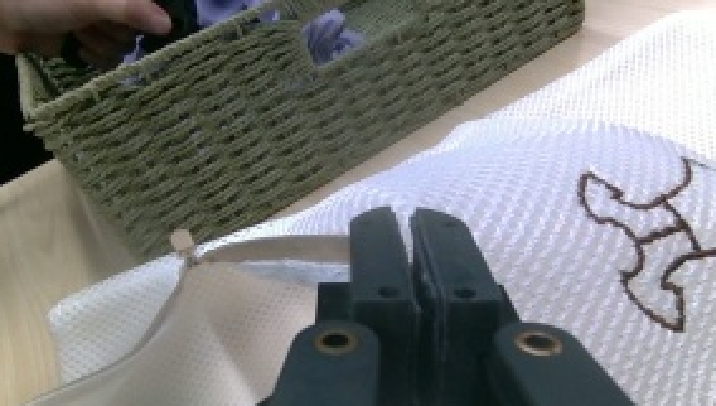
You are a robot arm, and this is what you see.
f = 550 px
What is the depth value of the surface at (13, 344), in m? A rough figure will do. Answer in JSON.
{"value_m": 0.33}
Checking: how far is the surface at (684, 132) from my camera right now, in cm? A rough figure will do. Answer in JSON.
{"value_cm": 30}
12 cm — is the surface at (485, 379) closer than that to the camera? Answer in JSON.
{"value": true}
